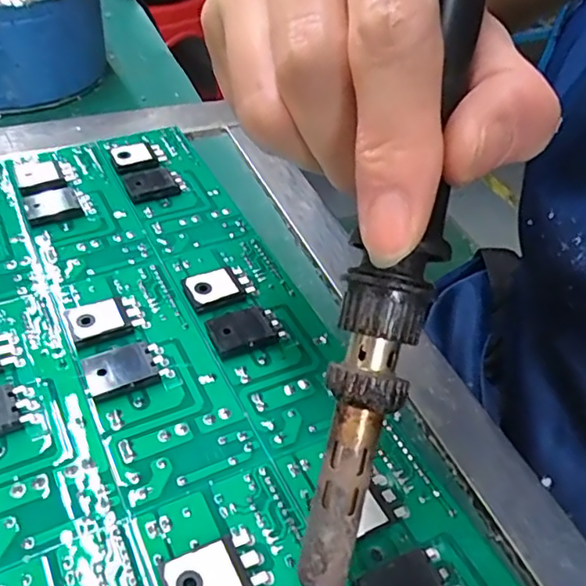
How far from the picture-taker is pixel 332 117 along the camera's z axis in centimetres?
12.9

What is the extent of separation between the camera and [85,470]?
158mm

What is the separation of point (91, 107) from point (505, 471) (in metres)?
0.299

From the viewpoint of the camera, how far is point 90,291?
8.14 inches

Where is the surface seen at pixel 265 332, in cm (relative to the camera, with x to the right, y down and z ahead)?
(-1.0, 1.4, 19.9)

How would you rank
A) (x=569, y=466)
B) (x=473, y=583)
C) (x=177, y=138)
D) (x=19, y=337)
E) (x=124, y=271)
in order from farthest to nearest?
(x=177, y=138) > (x=569, y=466) > (x=124, y=271) > (x=19, y=337) > (x=473, y=583)

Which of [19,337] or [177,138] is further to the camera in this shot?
[177,138]

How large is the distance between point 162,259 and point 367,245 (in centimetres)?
12.1

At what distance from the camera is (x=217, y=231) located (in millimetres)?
240

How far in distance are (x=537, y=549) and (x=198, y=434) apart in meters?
0.113

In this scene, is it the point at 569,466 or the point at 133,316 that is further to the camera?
the point at 569,466

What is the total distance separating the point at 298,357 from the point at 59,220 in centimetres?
11.8

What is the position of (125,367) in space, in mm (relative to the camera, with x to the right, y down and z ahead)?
(-55, 24, 179)

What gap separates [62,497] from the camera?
152 mm

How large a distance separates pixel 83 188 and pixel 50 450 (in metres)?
0.130

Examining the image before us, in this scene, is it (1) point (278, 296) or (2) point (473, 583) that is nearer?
(2) point (473, 583)

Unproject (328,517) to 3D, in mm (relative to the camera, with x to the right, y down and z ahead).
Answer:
(8, 52, 131)

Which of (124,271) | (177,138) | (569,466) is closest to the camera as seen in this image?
(124,271)

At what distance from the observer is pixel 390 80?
0.114m

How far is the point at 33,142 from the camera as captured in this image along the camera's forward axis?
30.8 centimetres

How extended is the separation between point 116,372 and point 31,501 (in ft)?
0.148

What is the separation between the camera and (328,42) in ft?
0.402

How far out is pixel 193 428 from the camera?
0.173m
